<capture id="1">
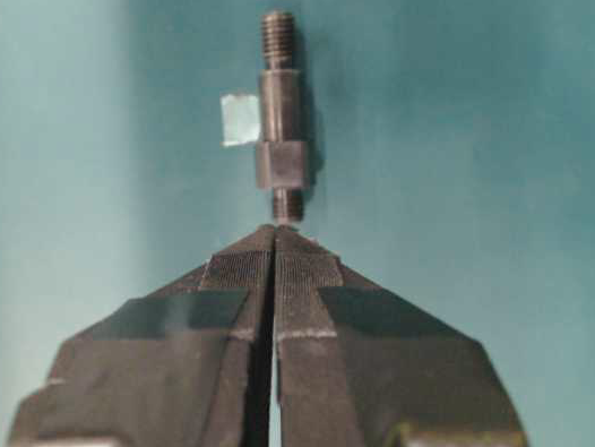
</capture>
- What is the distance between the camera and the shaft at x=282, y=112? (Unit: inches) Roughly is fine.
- Maybe 9 inches.
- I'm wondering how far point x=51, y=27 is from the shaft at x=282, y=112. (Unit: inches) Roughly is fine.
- Close to 3 inches.
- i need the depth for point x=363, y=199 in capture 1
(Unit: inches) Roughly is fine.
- It's roughly 9 inches from the lens.
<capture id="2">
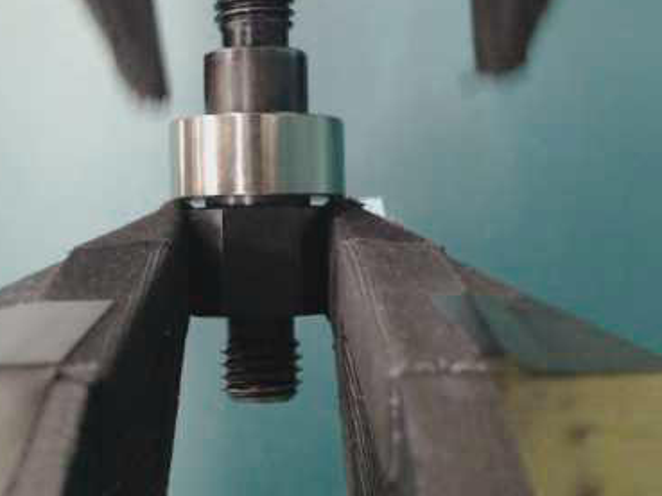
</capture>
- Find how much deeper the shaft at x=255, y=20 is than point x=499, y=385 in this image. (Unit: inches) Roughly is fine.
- About 3 inches.
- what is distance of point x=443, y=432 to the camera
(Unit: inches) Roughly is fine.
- Around 3 inches.
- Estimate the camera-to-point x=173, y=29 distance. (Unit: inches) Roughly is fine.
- 10 inches.
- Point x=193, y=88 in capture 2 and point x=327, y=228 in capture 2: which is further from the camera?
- Point x=193, y=88 in capture 2 sits farther back.
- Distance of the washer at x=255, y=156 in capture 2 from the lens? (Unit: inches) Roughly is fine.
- Looks like 6 inches.
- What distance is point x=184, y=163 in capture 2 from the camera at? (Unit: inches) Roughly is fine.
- 6 inches from the camera.
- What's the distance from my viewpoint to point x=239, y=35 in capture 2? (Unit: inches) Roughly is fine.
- About 6 inches.
